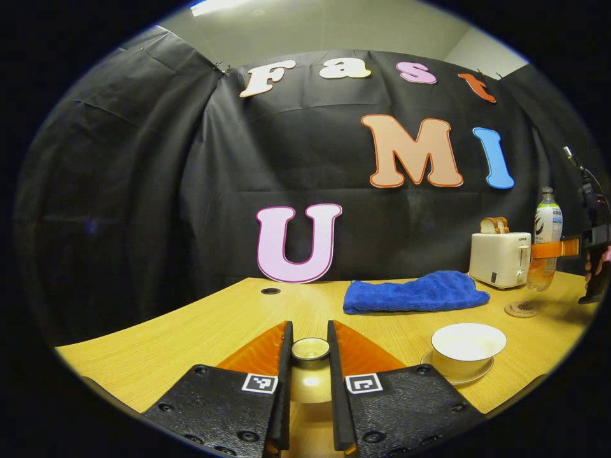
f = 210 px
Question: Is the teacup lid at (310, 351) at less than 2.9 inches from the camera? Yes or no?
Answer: No

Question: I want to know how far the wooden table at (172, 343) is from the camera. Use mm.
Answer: It's about 215 millimeters away.

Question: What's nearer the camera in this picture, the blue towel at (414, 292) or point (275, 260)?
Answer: It's the blue towel at (414, 292).

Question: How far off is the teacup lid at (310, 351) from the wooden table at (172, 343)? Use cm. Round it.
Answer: Roughly 26 centimeters in a straight line.

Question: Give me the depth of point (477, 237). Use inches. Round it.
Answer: 20 inches from the camera.

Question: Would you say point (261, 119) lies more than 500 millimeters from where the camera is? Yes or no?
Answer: Yes

